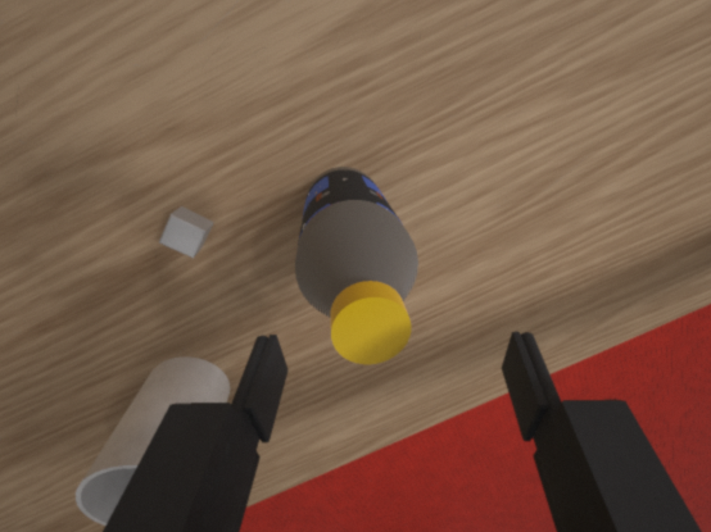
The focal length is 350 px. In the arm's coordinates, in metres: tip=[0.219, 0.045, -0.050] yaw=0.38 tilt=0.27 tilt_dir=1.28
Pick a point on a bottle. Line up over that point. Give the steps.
Bottle: pixel (353, 257)
Going straight down, the gripper lands at: (383, 316)
Error right in the image ~ -0.008 m
Error up in the image ~ 0.012 m
Image right, in the arm's axes = (cos(yaw), sin(yaw)) = (cos(0.38), sin(0.38)) = (0.929, 0.371)
Image up, in the arm's axes = (-sin(yaw), cos(yaw)) = (-0.371, 0.929)
Move = error right * image right + error up * image up = -0.008 * (0.929, 0.371) + 0.012 * (-0.371, 0.929) = (-0.012, 0.008) m
Target = tip + move = (0.219, 0.045) + (-0.012, 0.008) = (0.207, 0.053) m
Distance to move = sqrt((-0.012)**2 + 0.008**2) = 0.014 m
Lined up before moving (within 0.02 m)? 0.014 < 0.02, so yes
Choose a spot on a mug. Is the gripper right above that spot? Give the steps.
Mug: pixel (141, 426)
Going straight down, the gripper lands at: (383, 316)
Error right in the image ~ -0.171 m
Error up in the image ~ -0.140 m
Image right, in the arm's axes = (cos(yaw), sin(yaw)) = (cos(0.38), sin(0.38)) = (0.929, 0.371)
Image up, in the arm's axes = (-sin(yaw), cos(yaw)) = (-0.371, 0.929)
Move = error right * image right + error up * image up = -0.171 * (0.929, 0.371) + (-0.140) * (-0.371, 0.929) = (-0.107, -0.194) m
Target = tip + move = (0.219, 0.045) + (-0.107, -0.194) = (0.112, -0.149) m
Distance to move = sqrt((-0.107)**2 + (-0.194)**2) = 0.222 m
Lined up (within 0.02 m)? 0.222 >= 0.02, so no
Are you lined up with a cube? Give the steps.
Cube: pixel (186, 231)
Going straight down, the gripper lands at: (383, 316)
Error right in the image ~ -0.122 m
Error up in the image ~ -0.011 m (as if seen from straight overhead; perspective puts the point's pixel above the landing spot)
Image right, in the arm's axes = (cos(yaw), sin(yaw)) = (cos(0.38), sin(0.38)) = (0.929, 0.371)
Image up, in the arm's axes = (-sin(yaw), cos(yaw)) = (-0.371, 0.929)
Move = error right * image right + error up * image up = -0.122 * (0.929, 0.371) + (-0.011) * (-0.371, 0.929) = (-0.109, -0.055) m
Target = tip + move = (0.219, 0.045) + (-0.109, -0.055) = (0.110, -0.010) m
Distance to move = sqrt((-0.109)**2 + (-0.055)**2) = 0.122 m
Lined up (within 0.02 m)? 0.122 >= 0.02, so no
